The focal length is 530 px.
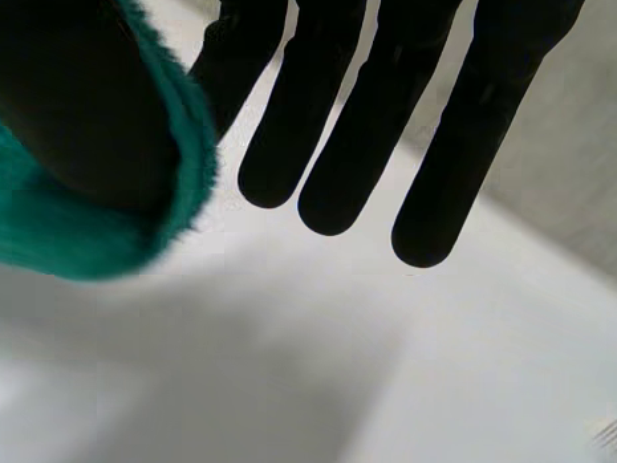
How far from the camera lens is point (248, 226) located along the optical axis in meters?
0.303

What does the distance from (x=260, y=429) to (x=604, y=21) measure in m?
0.469

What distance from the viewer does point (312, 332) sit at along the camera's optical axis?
0.840 feet

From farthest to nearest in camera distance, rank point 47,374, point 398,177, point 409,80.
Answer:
point 398,177, point 47,374, point 409,80

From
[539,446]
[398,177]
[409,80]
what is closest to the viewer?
[409,80]

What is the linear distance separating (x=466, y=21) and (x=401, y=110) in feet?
1.516

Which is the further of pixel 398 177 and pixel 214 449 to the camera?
pixel 398 177

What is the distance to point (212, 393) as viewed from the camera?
0.665ft

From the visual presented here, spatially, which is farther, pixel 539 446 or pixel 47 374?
pixel 539 446

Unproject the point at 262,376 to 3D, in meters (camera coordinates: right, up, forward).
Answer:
(-0.020, -0.062, 0.220)

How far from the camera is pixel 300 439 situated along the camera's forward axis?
20.3 centimetres

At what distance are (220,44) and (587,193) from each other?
1.614 ft

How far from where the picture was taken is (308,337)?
0.251 m

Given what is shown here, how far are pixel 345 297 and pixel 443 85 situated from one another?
0.356m

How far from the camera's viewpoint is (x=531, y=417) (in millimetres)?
270

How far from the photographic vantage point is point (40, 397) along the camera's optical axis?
171 mm

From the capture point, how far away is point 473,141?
0.121 metres

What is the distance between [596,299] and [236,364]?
1.176ft

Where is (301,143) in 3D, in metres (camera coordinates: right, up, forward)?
(-0.002, 0.022, 0.133)

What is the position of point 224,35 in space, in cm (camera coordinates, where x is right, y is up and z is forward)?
(-2.1, 5.0, 13.2)

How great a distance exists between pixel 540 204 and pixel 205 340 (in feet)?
1.442

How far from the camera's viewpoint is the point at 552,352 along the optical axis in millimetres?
337
